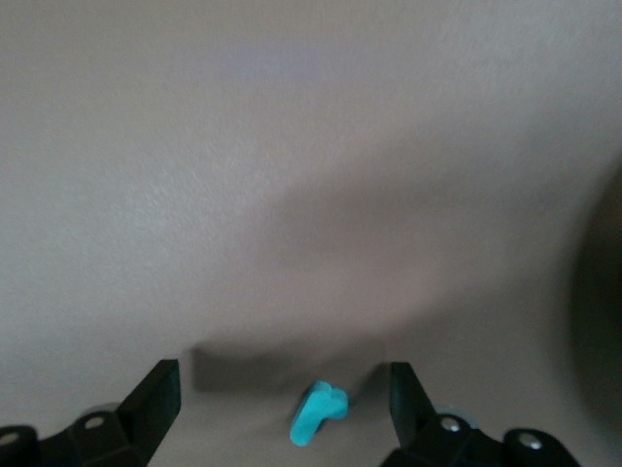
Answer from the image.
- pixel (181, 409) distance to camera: 160 mm
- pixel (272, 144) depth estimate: 146 mm
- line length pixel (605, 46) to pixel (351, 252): 118 mm
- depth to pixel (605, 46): 134 mm
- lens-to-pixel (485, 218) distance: 143 mm
